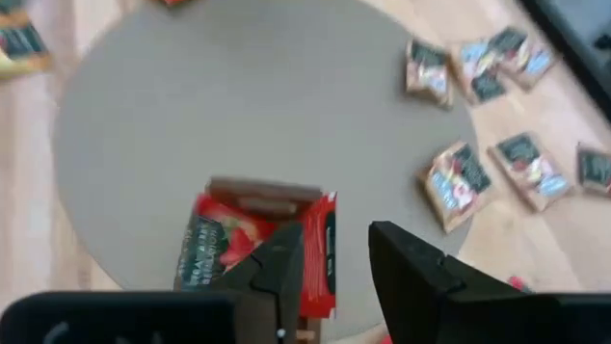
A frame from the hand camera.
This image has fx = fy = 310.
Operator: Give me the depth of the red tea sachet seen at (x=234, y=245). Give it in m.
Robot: 0.188 m.
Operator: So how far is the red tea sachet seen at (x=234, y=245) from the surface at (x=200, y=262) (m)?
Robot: 0.022 m.
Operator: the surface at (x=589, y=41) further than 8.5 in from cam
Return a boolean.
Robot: True
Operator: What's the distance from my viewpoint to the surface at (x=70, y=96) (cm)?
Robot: 26.1 cm.
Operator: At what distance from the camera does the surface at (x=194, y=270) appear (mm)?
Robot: 173 mm.
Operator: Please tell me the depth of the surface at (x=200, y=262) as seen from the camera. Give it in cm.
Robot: 17.6 cm.
